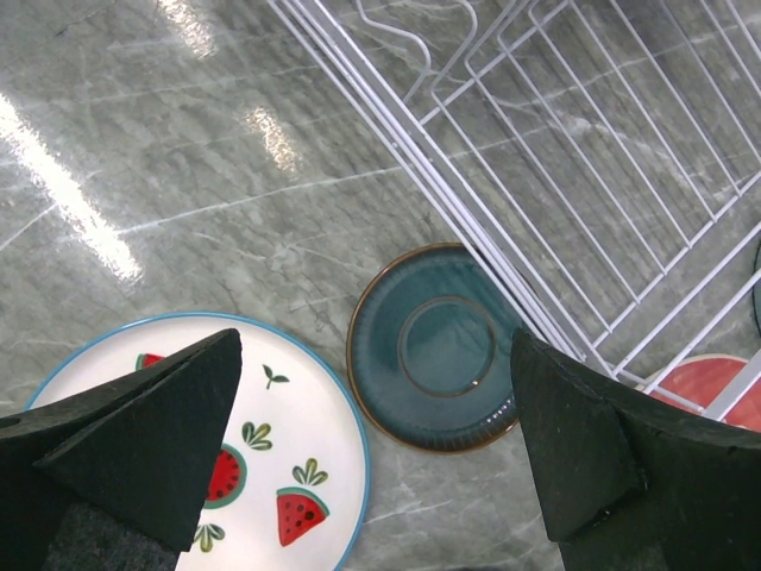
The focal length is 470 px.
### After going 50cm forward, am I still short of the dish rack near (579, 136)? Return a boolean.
false

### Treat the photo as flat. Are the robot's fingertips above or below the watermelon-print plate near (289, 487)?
above

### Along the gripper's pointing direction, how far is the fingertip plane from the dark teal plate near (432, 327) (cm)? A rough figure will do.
approximately 10cm

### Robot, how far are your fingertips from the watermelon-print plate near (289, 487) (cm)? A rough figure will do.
approximately 20cm

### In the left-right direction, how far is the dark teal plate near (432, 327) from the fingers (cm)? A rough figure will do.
right: 3cm

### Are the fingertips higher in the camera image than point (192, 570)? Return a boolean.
true

